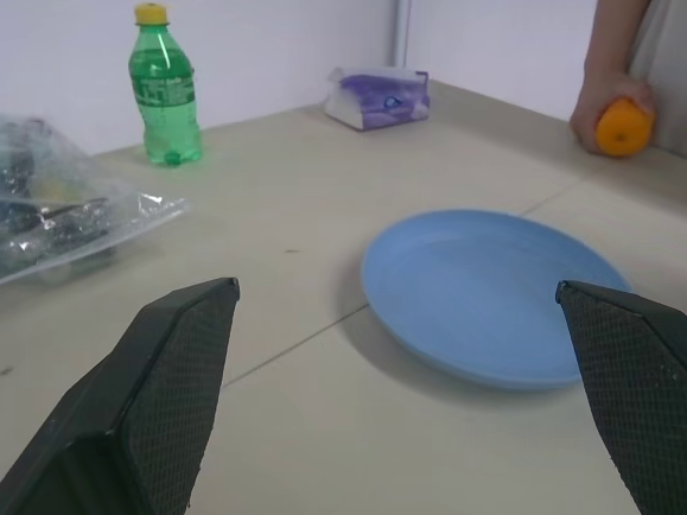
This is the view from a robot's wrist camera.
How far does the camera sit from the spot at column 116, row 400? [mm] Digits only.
61
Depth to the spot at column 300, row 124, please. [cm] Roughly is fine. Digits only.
69
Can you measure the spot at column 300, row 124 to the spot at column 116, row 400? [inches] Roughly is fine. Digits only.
26
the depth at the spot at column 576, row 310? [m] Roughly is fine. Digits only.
0.10
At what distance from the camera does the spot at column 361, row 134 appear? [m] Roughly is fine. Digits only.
0.66
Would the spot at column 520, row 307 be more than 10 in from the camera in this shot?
yes
